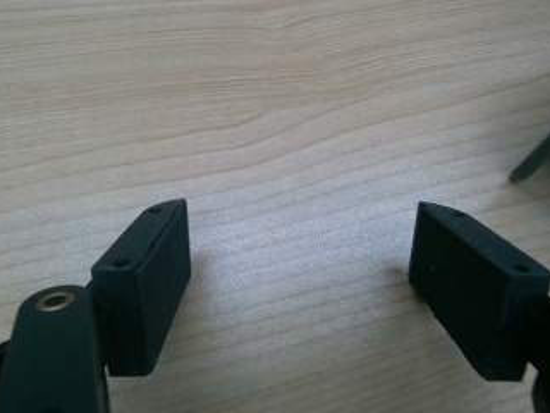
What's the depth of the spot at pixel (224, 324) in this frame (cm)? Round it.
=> From the lens, the spot at pixel (224, 324) is about 10cm away.
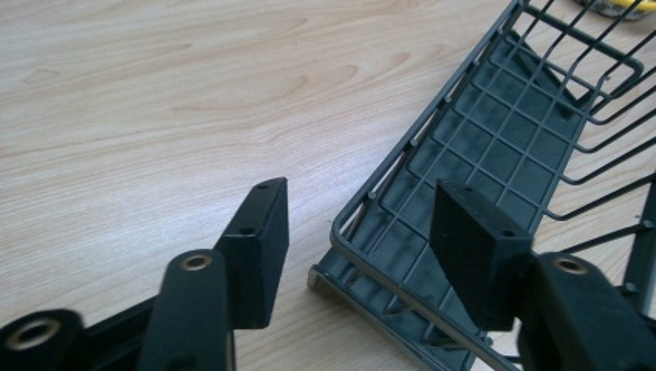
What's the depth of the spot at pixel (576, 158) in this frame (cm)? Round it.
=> From the lens, the spot at pixel (576, 158) is about 26cm away.
